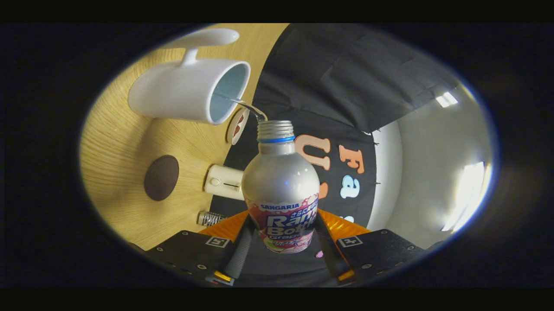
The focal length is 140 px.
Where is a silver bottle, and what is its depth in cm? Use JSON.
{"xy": [280, 181], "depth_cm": 9.1}
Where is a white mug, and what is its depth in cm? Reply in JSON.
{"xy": [188, 88], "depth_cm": 6.4}
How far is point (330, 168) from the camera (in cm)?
94.1
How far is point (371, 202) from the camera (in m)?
0.979
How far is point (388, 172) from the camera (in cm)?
119.3
